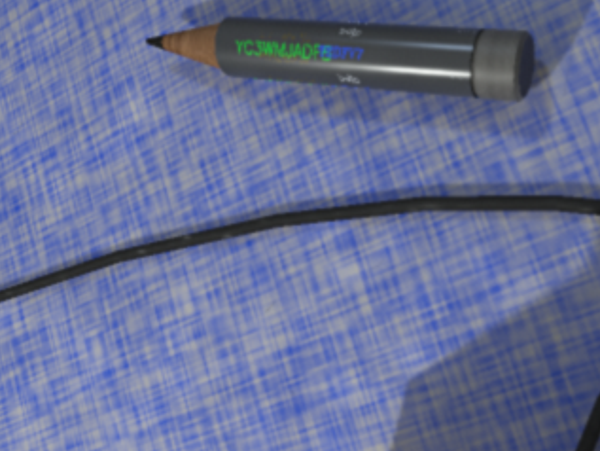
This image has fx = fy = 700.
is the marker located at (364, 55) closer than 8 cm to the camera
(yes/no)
No

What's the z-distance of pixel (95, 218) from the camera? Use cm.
Pixel (95, 218) sits about 23.2 cm away.

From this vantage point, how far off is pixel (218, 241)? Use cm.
20.8 cm, roughly.

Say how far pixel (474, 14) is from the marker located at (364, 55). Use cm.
My estimate is 3.1 cm.

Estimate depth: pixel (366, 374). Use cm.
18.0 cm or so.

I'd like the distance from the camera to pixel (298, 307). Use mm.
It's 193 mm away.

